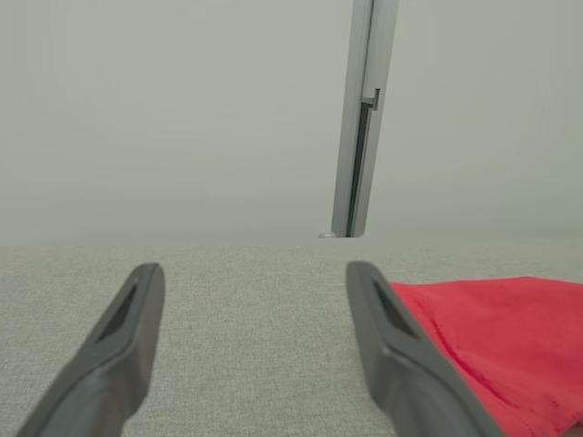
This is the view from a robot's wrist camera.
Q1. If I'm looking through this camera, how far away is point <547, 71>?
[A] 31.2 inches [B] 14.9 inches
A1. [A] 31.2 inches

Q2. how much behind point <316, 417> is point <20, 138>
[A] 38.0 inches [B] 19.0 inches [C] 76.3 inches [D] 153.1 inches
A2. [B] 19.0 inches

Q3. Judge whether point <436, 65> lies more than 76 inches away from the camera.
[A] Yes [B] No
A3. [B] No

